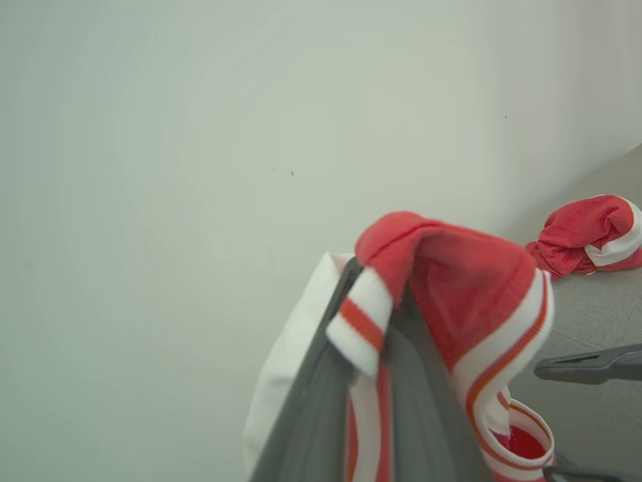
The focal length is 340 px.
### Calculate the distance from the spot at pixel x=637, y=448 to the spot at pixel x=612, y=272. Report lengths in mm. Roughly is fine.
244mm

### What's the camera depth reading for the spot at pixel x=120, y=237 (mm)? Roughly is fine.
498mm

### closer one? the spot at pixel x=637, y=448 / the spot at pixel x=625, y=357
The spot at pixel x=625, y=357

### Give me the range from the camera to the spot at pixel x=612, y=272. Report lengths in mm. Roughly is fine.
448mm

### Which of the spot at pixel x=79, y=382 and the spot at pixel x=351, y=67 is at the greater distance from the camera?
The spot at pixel x=351, y=67

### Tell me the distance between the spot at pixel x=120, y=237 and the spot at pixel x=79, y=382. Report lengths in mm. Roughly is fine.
217mm

